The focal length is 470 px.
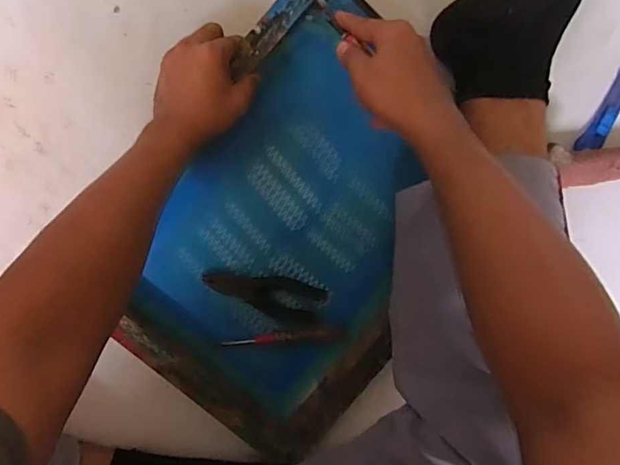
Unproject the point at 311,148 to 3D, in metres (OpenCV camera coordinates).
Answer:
(-0.002, -0.099, 0.554)

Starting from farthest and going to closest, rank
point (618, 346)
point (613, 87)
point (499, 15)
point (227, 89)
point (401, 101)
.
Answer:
point (613, 87) > point (499, 15) > point (227, 89) > point (401, 101) > point (618, 346)

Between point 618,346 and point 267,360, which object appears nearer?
point 618,346

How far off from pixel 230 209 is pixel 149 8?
0.24 metres

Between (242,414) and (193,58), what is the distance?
396 mm

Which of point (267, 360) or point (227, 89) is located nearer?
point (227, 89)

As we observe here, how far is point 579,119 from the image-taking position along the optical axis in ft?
2.01

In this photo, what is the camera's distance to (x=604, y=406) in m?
0.29

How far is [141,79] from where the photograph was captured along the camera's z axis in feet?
1.68

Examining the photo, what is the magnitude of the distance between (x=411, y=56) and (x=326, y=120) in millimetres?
153

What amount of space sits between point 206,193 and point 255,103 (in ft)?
0.38

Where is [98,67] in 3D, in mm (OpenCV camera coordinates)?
(-235, -183, 494)

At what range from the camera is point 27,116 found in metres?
0.48

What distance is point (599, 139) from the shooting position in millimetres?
611

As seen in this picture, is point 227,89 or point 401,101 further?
point 227,89

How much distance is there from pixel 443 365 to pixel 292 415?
0.20 metres

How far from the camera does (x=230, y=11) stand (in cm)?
51.5

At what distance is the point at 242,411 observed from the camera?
54.4 centimetres

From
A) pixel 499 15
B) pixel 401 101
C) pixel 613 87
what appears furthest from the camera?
pixel 613 87

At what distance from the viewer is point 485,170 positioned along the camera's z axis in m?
0.36

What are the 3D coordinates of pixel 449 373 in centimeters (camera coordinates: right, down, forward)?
(13.0, 13.4, 46.0)

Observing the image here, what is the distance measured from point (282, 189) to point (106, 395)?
0.31 meters

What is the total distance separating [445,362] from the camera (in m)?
0.47
